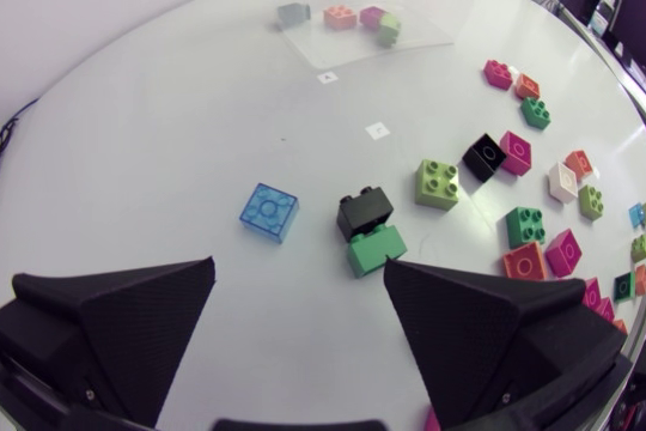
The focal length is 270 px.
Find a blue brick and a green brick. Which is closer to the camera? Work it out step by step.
Blue brick: pixel (270, 212), depth ≈ 18.6 cm
Green brick: pixel (376, 249), depth ≈ 15.8 cm
Comparison: 15.8 < 18.6
Answer: green brick
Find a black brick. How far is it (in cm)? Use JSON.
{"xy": [364, 212], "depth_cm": 16.8}
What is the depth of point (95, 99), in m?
0.300
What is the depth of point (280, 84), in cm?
26.7
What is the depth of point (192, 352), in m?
0.163
